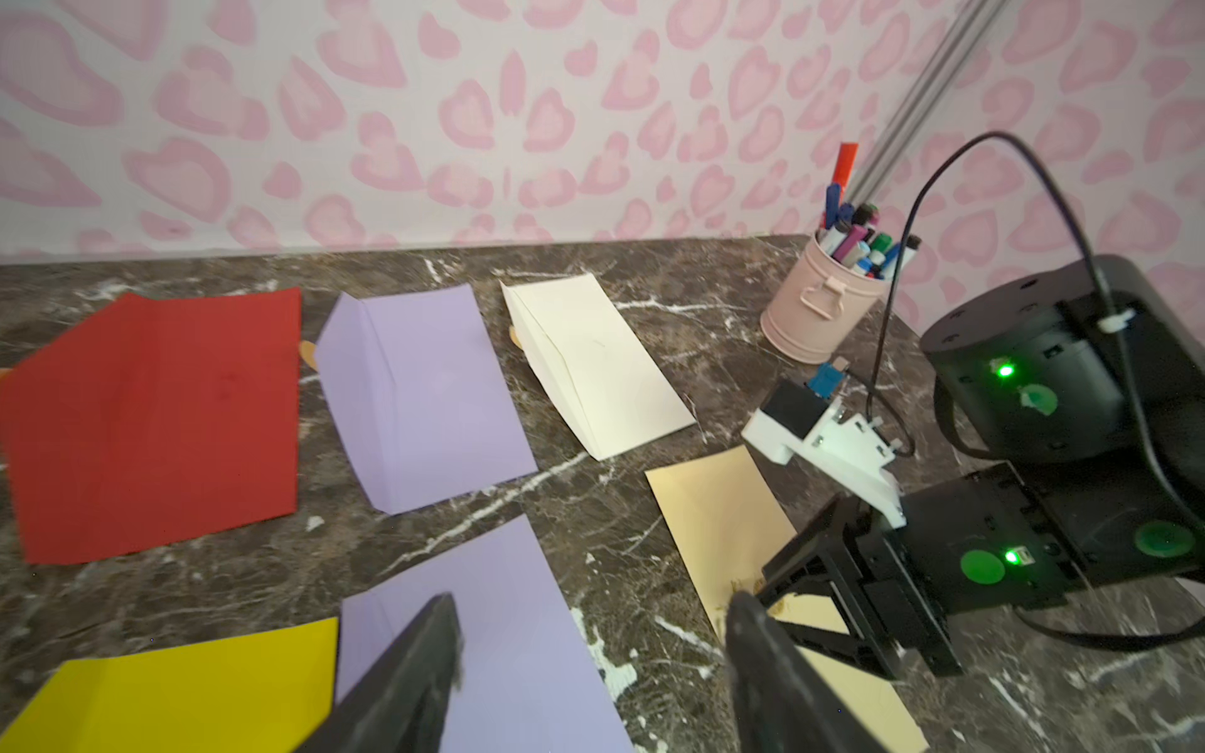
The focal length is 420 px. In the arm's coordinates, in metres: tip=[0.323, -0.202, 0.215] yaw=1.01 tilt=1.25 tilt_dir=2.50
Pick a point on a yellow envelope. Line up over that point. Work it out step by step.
Yellow envelope: pixel (236, 694)
Spot straight below the gripper: (500, 732)
Offset right in the picture ≈ -0.141 m
Offset up in the picture ≈ 0.012 m
Picture right, in the arm's axes = (cos(yaw), sin(yaw)) = (cos(1.01), sin(1.01)) = (0.532, 0.847)
Picture up, in the arm's axes = (-sin(yaw), cos(yaw)) = (-0.847, 0.532)
Move = offset right · picture right + offset up · picture up = -0.141 · (0.532, 0.847) + 0.012 · (-0.847, 0.532) = (-0.085, -0.113) m
Goal = tip + move = (0.323, -0.202) + (-0.085, -0.113) = (0.238, -0.315) m
Distance to move = √((-0.085)² + (-0.113)²) = 0.141 m
Lined up already (within 0.02 m)? 0.141 ≥ 0.02, so no
